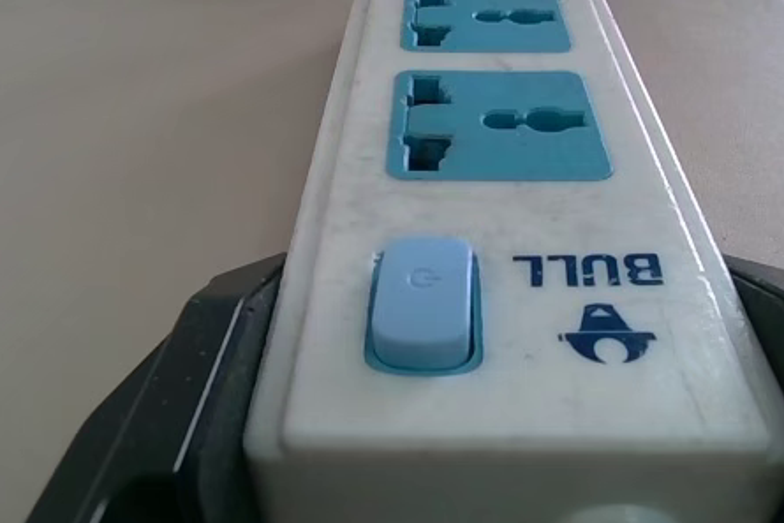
what is distance of the pale blue switch to the camera
[metres]
0.075 metres.
how wide would u say the pale blue switch is
[metres]
0.012 metres.
